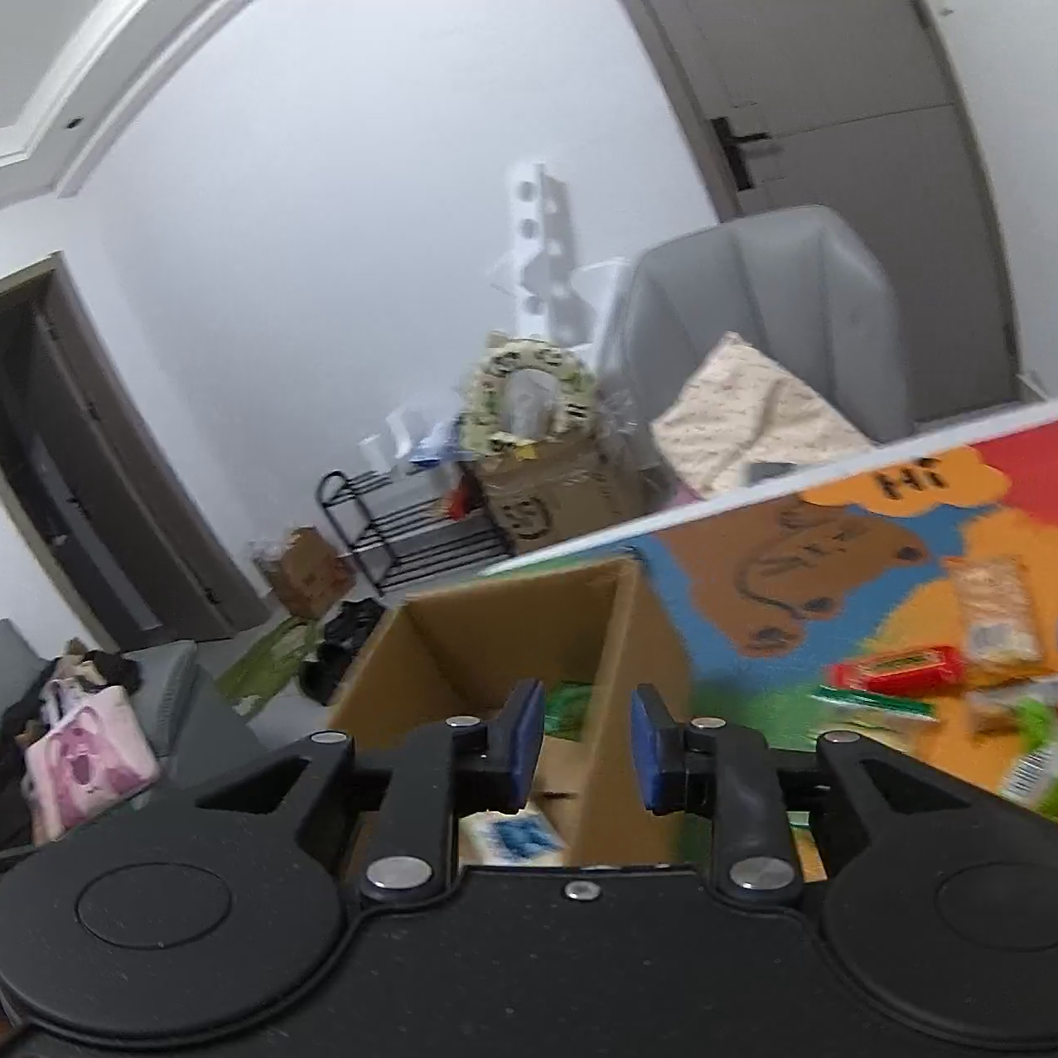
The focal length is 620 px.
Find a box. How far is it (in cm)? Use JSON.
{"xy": [553, 495], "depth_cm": 179.8}
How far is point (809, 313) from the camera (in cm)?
90.1
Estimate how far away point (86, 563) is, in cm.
266.8
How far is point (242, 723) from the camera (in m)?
1.442
